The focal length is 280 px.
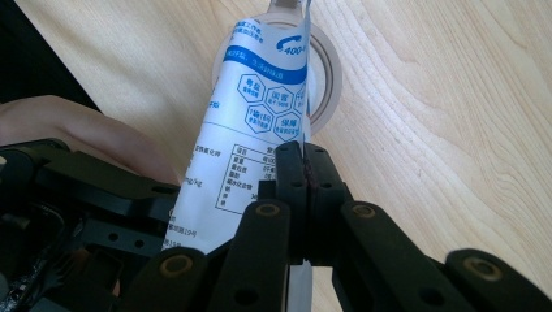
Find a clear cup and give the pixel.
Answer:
[326, 72]

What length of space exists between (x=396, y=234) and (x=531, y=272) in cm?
36.1

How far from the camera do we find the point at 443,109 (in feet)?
0.888

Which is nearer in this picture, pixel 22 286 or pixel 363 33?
pixel 22 286

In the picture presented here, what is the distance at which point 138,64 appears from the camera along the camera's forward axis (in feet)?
0.815

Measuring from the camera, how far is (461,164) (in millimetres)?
280

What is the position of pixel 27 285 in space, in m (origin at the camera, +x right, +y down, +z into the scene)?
(-0.093, 0.048, 0.106)

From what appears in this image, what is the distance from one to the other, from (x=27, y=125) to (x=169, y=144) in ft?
0.414

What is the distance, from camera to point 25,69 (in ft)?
0.834

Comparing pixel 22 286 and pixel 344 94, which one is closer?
pixel 22 286

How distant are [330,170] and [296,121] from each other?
5.9cm

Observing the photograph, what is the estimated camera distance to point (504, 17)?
0.855ft

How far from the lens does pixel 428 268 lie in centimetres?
5.5

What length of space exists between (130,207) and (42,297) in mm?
51

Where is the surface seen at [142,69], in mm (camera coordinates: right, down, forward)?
(-117, -78, 249)

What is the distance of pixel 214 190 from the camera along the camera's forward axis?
10.8 cm

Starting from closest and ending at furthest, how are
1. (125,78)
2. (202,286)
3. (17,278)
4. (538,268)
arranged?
1. (202,286)
2. (17,278)
3. (125,78)
4. (538,268)

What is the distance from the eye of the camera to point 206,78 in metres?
0.254
